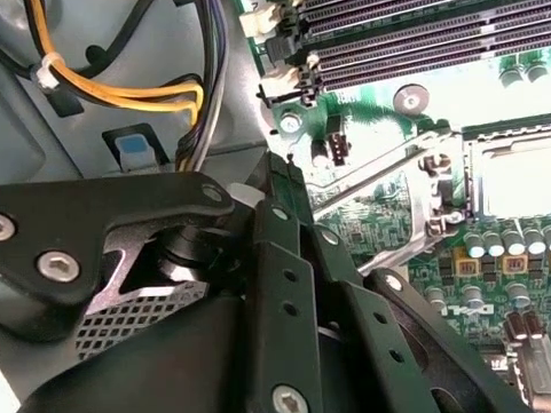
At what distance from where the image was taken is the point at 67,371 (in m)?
0.06

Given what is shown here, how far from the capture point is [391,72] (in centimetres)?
14.7

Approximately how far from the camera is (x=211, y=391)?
66 millimetres

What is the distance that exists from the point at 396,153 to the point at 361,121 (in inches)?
0.73

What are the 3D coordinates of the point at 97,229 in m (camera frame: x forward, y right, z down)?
(0.080, -0.032, 0.004)

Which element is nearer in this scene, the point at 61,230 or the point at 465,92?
the point at 61,230

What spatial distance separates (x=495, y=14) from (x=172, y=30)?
0.10 meters

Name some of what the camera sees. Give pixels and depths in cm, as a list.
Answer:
- socket [530, 175]: 15.8 cm

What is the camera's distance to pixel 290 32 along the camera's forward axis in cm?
13.5

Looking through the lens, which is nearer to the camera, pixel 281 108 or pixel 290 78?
pixel 290 78

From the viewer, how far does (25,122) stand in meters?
0.18

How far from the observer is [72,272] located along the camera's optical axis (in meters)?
0.07

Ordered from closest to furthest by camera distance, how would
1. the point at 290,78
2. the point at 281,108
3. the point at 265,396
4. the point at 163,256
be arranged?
the point at 265,396
the point at 163,256
the point at 290,78
the point at 281,108

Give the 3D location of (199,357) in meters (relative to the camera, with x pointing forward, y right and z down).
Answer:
(0.071, -0.012, 0.024)

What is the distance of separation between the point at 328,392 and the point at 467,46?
111 millimetres

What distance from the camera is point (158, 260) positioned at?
0.332ft

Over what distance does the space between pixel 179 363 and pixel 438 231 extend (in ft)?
0.45

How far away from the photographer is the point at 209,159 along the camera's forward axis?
187 mm
